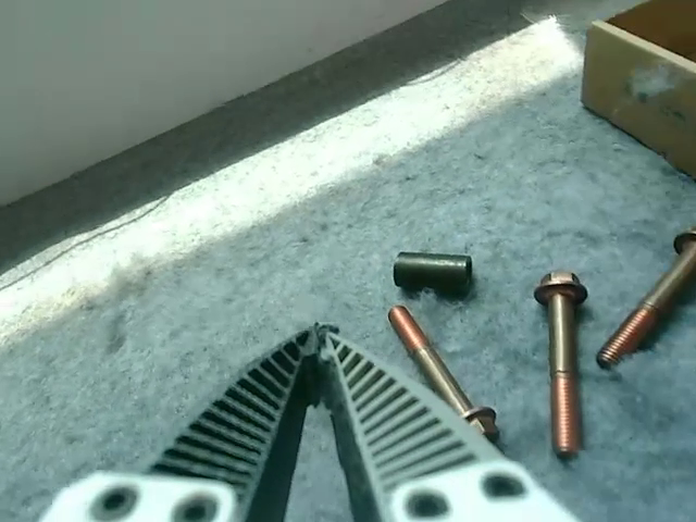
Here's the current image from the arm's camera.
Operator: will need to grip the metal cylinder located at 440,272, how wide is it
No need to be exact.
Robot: 16 mm.
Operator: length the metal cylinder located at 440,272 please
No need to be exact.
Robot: 36 mm.
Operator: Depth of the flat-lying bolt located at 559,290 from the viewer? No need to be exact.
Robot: 202 mm.
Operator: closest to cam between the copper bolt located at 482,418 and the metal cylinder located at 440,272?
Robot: The copper bolt.
